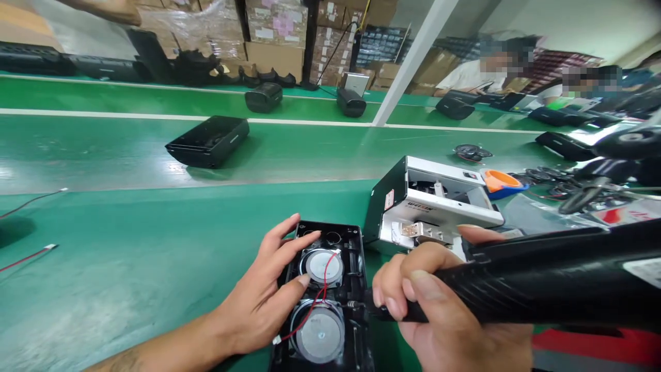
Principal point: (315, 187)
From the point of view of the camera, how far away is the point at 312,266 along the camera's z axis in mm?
217

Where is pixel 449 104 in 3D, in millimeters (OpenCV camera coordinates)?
(754, -620, 918)

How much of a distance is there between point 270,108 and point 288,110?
0.182 metres

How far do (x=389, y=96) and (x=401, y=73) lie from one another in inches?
3.35

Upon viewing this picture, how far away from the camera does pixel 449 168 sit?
0.261 m

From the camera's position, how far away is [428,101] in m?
1.682

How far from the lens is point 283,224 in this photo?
228 mm

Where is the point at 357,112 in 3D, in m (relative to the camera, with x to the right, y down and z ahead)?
(0.186, -0.450, 0.742)

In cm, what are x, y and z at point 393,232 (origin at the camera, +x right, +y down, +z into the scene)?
(11.3, 8.9, 23.8)

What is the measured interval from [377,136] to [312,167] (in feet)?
1.242

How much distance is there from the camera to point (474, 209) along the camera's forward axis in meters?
0.204

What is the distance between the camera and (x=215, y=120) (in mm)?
466

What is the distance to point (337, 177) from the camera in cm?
42.5

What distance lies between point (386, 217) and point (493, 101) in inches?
78.42

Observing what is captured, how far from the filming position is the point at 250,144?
487 millimetres

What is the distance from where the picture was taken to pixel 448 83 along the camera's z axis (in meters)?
1.425
